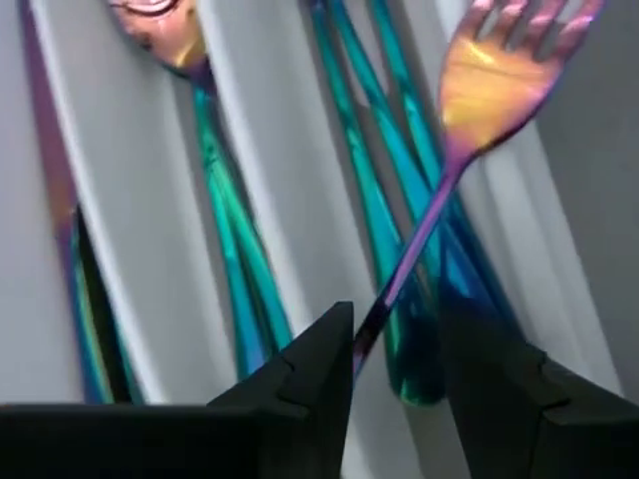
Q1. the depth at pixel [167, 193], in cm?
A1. Approximately 15.2 centimeters

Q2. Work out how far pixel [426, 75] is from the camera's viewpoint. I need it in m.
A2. Approximately 0.120 meters

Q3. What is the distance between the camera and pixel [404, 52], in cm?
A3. Approximately 12.4 centimeters

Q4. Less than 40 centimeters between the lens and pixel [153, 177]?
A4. Yes

